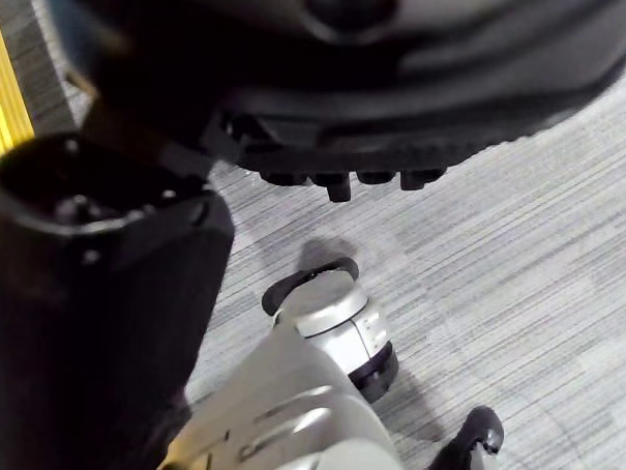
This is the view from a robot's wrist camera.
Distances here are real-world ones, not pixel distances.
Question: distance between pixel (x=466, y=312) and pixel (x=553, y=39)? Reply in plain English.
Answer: Best guess: 62.3 centimetres.

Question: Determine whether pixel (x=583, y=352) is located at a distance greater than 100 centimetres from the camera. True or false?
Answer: false

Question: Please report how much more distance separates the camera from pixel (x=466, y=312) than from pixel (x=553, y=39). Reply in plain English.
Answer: Pixel (x=466, y=312) sits 53.6 centimetres further back.

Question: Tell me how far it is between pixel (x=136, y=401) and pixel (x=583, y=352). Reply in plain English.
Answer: It's about 75.8 centimetres.

